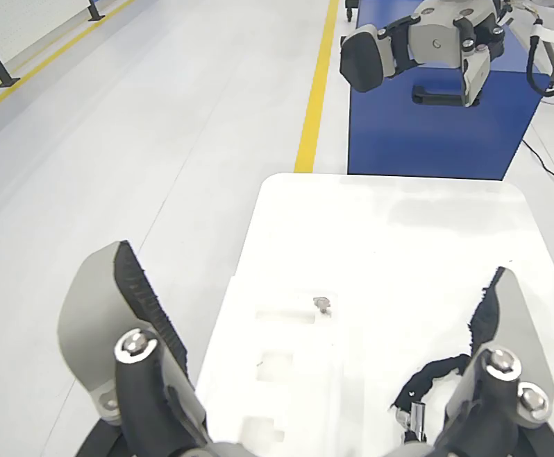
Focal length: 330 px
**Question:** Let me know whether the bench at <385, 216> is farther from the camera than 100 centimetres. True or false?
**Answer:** False.

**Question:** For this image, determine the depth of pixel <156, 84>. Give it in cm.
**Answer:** Seen from the camera, pixel <156, 84> lies at a depth of 260 centimetres.

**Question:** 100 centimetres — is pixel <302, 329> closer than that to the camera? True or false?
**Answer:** True.

